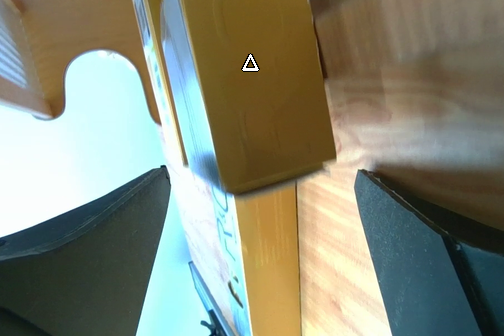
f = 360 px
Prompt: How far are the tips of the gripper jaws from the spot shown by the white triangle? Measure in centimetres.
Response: 5.6

